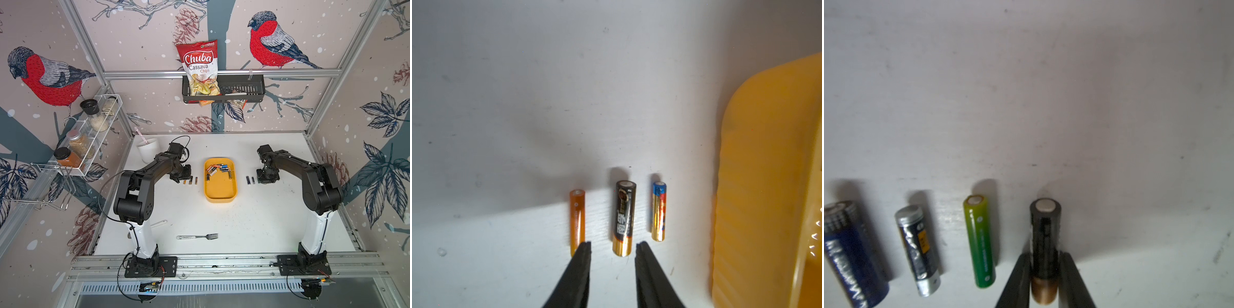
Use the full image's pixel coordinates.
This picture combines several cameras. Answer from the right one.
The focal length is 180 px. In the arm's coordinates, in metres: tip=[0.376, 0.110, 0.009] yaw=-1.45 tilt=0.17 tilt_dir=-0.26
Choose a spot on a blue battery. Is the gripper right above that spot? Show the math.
Blue battery: at (849, 255)
Going straight down, the gripper lands at: (1042, 262)
Error right in the picture ≈ -0.080 m
Error up in the picture ≈ 0.019 m
Picture right, in the arm's axes = (cos(yaw), sin(yaw)) = (cos(-1.45), sin(-1.45)) = (0.121, -0.993)
Picture up, in the arm's axes = (-sin(yaw), cos(yaw)) = (0.993, 0.121)
Move = error right × picture right + error up × picture up = -0.080 × (0.121, -0.993) + 0.019 × (0.993, 0.121) = (0.009, 0.082) m
Target = tip + move = (0.376, 0.110) + (0.009, 0.082) = (0.385, 0.192) m
Distance to move = √(0.009² + 0.082²) = 0.082 m
Lined up (within 0.02 m)? 0.082 ≥ 0.02, so no
